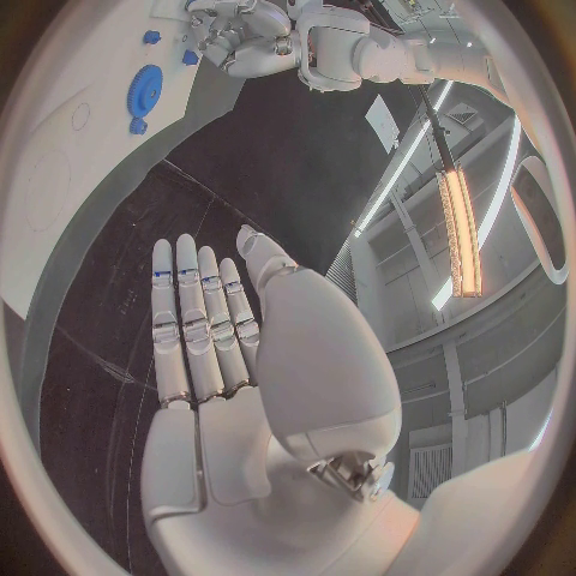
In this picture, how far from the camera is the spot at column 143, row 318?
about 21.4 inches
Estimate the camera's range to the spot at column 385, row 295.
about 96.2 inches
Depth to the spot at column 312, row 141, please.
about 32.0 inches
Taking the spot at column 209, row 151 as the closer one, how much farther is the spot at column 357, row 297?
about 40.6 inches
How far do you reckon the spot at column 385, row 295 is from the spot at column 209, row 151?
about 112.7 inches
How long would a straight line from the spot at column 150, row 211 to the spot at column 312, row 141 be?
about 37.3 inches
Taking depth into account, what's the distance between the spot at column 357, row 297 and the spot at column 143, row 318?
about 74.4 inches
What is the distance between the camera and the spot at column 141, row 300?
about 21.5 inches
